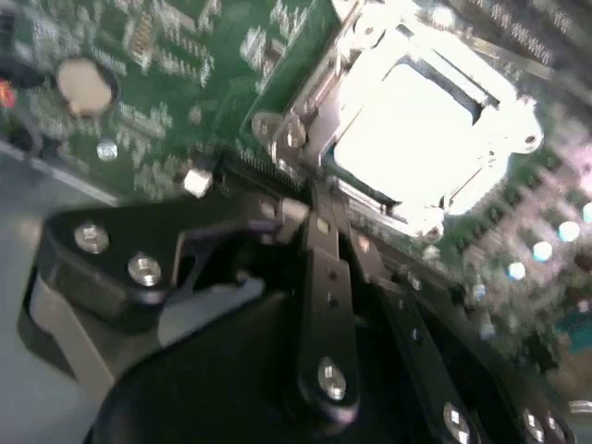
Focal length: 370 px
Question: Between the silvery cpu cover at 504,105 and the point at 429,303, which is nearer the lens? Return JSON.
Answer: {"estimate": "point at 429,303"}

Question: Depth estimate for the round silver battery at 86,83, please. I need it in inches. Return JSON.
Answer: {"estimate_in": 5.5}

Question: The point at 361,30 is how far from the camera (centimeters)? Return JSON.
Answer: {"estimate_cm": 12.5}

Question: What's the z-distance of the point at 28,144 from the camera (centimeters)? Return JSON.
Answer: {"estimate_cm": 15.1}

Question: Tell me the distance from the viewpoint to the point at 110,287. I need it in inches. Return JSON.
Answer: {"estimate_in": 2.5}

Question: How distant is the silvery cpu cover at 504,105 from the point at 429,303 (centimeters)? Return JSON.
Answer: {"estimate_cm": 8.7}

